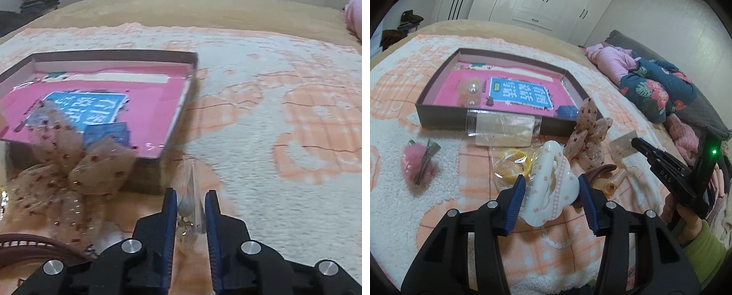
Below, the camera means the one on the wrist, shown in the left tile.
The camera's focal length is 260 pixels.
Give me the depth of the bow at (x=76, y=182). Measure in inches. ~6.3 in
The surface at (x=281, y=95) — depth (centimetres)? ~31.4 cm
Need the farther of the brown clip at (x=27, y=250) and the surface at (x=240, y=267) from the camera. the brown clip at (x=27, y=250)
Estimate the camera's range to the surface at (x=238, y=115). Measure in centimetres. ~27.9 cm
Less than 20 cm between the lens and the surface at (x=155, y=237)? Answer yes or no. yes
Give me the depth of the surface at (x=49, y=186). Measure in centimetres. ~16.7 cm
